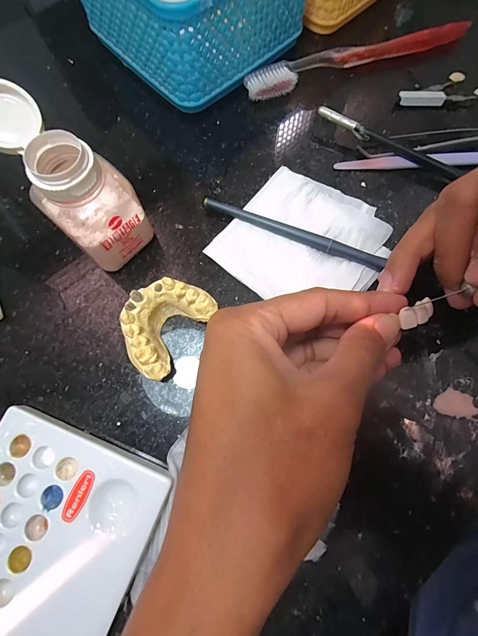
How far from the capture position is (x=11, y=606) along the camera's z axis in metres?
0.13

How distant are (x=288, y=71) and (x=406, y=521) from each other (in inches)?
11.76

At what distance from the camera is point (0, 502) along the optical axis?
0.461 ft

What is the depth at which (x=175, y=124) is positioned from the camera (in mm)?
218

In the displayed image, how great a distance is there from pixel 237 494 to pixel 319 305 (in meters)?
0.08

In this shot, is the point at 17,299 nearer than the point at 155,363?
No

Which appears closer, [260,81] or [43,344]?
[43,344]

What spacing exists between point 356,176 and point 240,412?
19.0 centimetres

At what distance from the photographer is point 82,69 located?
23.1cm

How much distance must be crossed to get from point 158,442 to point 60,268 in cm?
12.3

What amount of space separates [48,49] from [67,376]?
0.26m

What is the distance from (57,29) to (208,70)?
155mm

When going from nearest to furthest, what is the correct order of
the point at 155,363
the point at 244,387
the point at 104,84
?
the point at 244,387 → the point at 155,363 → the point at 104,84

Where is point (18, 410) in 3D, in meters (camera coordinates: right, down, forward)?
(-0.113, 0.047, 0.152)

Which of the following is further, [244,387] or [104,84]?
[104,84]

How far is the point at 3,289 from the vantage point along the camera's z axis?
182mm

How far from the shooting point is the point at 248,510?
81 mm

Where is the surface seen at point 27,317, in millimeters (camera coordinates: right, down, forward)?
(-127, 0, 177)

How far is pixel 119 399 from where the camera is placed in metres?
0.17

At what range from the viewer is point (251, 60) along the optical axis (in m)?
0.22

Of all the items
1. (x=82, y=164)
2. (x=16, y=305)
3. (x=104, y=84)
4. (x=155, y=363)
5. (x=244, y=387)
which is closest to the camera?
(x=244, y=387)

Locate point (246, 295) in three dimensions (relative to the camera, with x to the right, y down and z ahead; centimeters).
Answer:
(0.4, -1.4, 18.3)

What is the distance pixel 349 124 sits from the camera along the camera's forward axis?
0.669 ft
